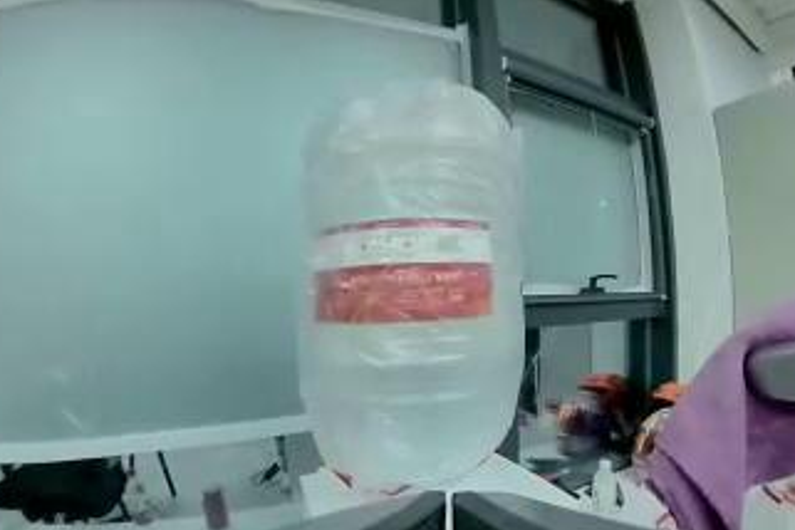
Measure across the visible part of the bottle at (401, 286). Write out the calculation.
Actual size ≈ 23.2 cm
Endpoints: (303, 286), (518, 286)
Size in pixels = 518 - 303 = 215 px
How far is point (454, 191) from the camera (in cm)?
35.0
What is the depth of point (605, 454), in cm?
142.6
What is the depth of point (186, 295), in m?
0.779
